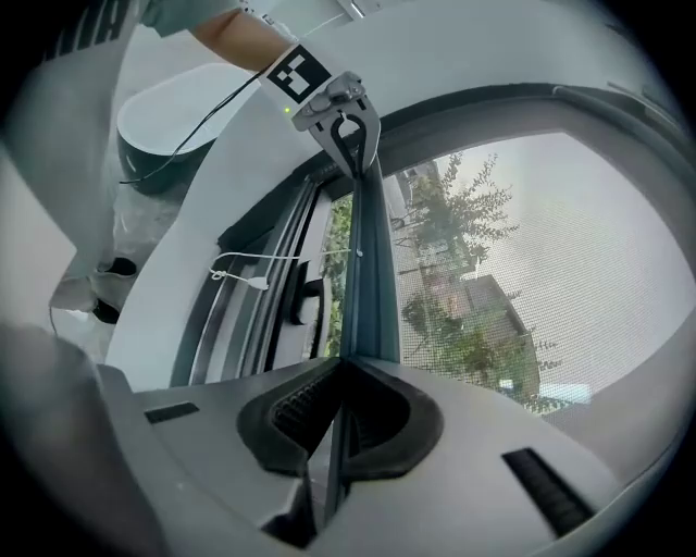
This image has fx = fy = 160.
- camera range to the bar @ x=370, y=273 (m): 0.133
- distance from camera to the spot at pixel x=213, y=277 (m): 0.673
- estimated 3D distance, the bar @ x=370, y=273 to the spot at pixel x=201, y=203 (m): 0.775
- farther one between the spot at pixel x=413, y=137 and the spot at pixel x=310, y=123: spot at pixel x=413, y=137
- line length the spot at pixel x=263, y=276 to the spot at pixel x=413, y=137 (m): 0.433
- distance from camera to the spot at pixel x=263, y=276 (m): 0.251
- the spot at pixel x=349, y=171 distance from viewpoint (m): 0.220
